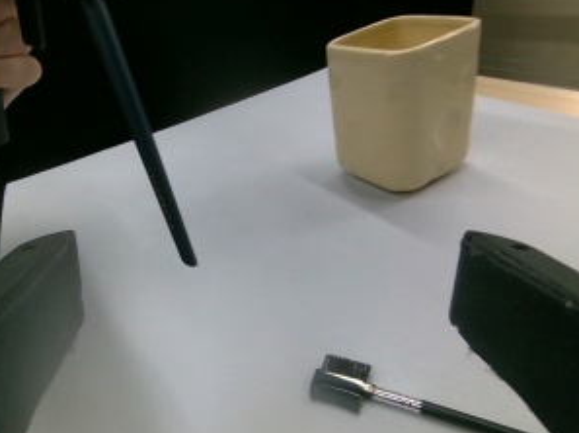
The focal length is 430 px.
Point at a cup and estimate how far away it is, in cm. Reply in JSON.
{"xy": [404, 61], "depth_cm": 26.4}
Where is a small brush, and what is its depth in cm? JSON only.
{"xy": [344, 389], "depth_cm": 20.1}
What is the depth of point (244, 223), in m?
0.343
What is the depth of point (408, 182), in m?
0.314
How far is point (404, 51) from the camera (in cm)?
26.1
